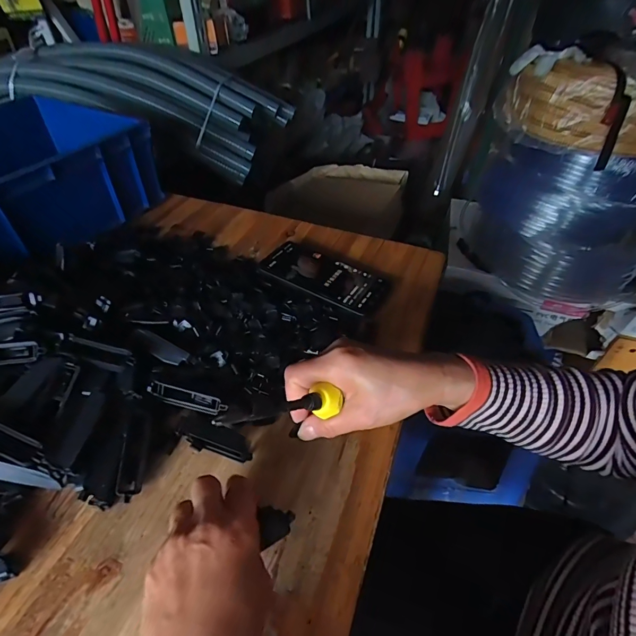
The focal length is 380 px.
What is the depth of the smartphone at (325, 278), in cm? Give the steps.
Opposite edges: (270, 254), (384, 302)
Physical span parallel to the image plane ~ 16.0 cm
Span in pixels = sqrt((384 - 270)**2 + (302 - 254)**2) = 124 px
Distance = focal length * physical span / span in pixels = 380 * 16.0 / 124 = 49.0 cm
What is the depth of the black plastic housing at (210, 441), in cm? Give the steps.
Opposite edges: (178, 423), (252, 456)
Physical span parallel to the image plane ~ 7.2 cm
Span in pixels = sqrt((252 - 178)**2 + (456 - 423)**2) = 81 px
Distance = focal length * physical span / span in pixels = 380 * 7.2 / 81 = 33.8 cm
